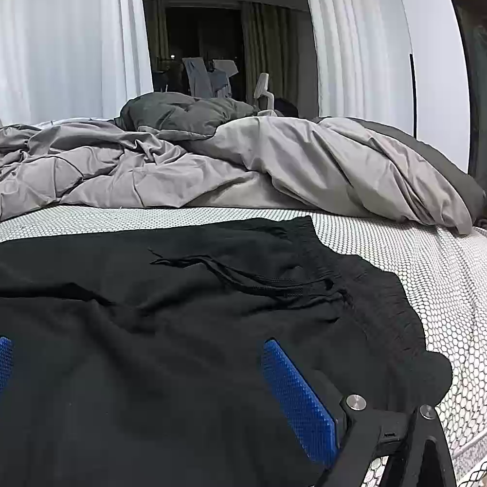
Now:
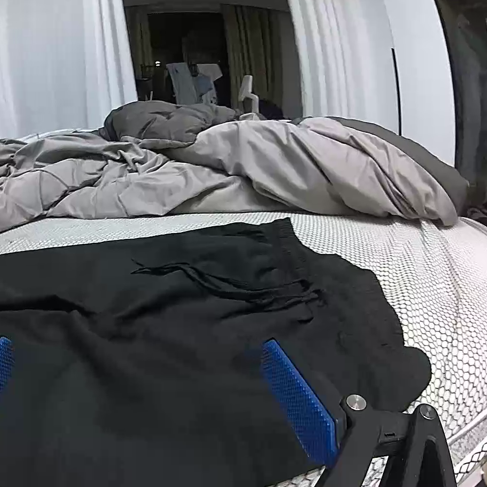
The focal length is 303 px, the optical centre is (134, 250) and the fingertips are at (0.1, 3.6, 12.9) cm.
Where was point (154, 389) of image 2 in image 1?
[177, 386]
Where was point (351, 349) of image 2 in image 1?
[376, 351]
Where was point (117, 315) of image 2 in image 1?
[137, 307]
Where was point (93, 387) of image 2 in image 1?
[111, 380]
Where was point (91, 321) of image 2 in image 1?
[111, 312]
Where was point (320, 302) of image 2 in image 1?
[345, 303]
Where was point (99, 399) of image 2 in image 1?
[117, 394]
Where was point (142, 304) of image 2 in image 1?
[163, 296]
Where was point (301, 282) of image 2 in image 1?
[325, 281]
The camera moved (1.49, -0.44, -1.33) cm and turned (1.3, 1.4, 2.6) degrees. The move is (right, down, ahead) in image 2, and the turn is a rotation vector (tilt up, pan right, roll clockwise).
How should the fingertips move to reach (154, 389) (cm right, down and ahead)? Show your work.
In image 1: (177, 386)
Lens distortion: too large to triangulate
Depth by eye ≈ 20.0 cm
Right of the camera ≈ 1.4 cm
Down from the camera ≈ 9.9 cm
Offset = (right, down, depth) - fingertips = (1.4, 9.9, 20.0) - (0.1, 3.6, 12.9) = (1.3, 6.3, 7.1) cm
Between the fingers? no
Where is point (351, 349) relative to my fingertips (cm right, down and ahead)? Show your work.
In image 1: (376, 351)
Lens distortion: too large to triangulate
Depth by eye ≈ 18.4 cm
Right of the camera ≈ 17.0 cm
Down from the camera ≈ 7.7 cm
Offset = (right, down, depth) - fingertips = (17.0, 7.7, 18.4) - (0.1, 3.6, 12.9) = (16.9, 4.1, 5.5) cm
Between the fingers? no
